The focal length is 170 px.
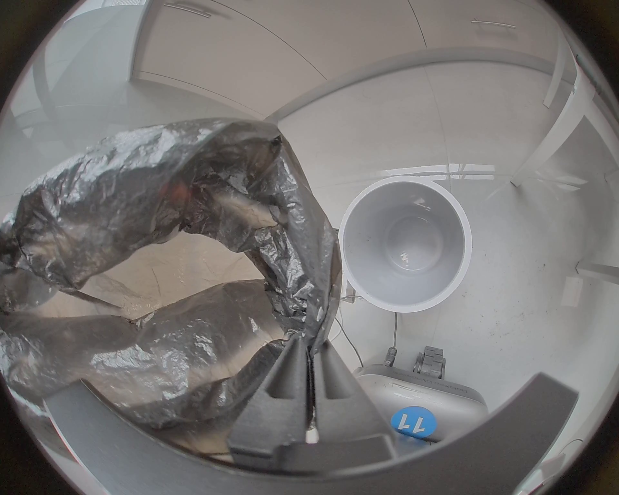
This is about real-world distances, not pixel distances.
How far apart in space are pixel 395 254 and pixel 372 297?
24.9cm

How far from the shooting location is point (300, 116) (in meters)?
0.705

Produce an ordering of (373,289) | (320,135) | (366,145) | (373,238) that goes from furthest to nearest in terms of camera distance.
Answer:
(320,135) > (366,145) > (373,238) > (373,289)

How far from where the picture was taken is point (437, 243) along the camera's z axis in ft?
1.282

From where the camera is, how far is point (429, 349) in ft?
1.174

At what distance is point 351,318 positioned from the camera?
0.578m

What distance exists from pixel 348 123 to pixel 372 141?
0.142m

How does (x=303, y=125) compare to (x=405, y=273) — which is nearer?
(x=405, y=273)

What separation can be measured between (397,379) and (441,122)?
71.1cm

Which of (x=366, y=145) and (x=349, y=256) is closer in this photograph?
(x=349, y=256)

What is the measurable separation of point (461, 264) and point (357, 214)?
20.7 centimetres

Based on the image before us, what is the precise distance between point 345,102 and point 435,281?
72.6 cm

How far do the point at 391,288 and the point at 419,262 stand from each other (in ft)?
0.552

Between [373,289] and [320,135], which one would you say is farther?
[320,135]

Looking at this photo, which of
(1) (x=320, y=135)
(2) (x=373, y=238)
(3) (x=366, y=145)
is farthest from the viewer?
(1) (x=320, y=135)

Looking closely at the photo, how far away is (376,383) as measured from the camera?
298 mm

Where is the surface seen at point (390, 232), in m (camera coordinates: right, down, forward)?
(0.245, -0.046, 0.465)

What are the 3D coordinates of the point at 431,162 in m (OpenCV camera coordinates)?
(0.363, -0.250, 0.389)

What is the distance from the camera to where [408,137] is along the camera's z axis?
1.381ft

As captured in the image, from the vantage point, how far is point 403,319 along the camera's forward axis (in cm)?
45.9

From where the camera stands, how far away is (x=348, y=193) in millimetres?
574

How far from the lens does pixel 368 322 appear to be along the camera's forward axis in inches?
21.11

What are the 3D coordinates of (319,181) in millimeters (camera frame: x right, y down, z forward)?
(46, -271, 652)
